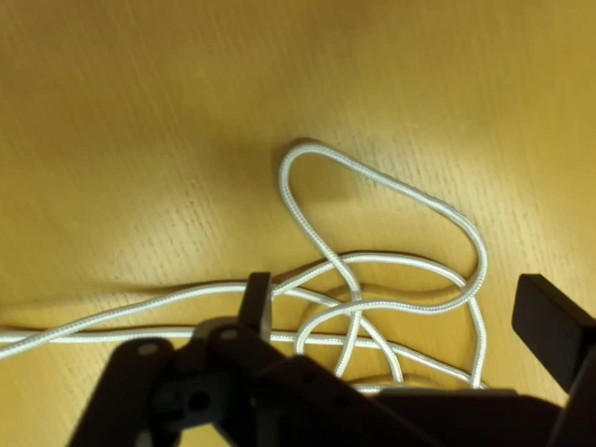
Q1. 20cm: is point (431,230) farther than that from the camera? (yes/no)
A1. yes

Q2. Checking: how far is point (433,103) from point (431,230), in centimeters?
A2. 8.0cm or so.

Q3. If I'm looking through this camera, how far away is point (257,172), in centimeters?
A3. I'd estimate 27.5cm.

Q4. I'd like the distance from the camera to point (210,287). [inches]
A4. 11.2in.

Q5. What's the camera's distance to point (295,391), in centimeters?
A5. The camera is 8.7cm from point (295,391).

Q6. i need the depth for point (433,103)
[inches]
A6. About 10.8in.

